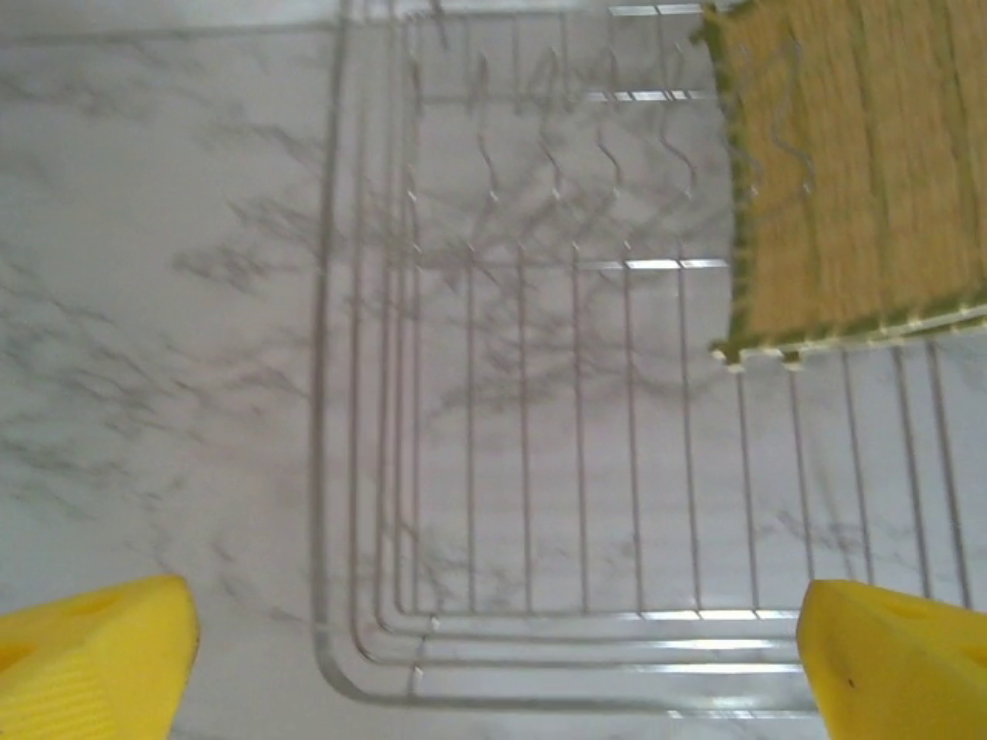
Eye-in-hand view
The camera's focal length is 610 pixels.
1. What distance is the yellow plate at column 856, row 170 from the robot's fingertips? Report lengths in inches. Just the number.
11.4
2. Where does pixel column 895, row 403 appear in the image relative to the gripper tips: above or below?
above
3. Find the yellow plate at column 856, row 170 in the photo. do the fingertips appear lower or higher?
lower
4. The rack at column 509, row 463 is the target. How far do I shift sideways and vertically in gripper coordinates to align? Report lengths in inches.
0.3 right and 4.9 down
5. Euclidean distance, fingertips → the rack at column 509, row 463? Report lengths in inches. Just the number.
10.5
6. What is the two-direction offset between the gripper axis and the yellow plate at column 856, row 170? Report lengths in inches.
6.7 right and 1.6 up
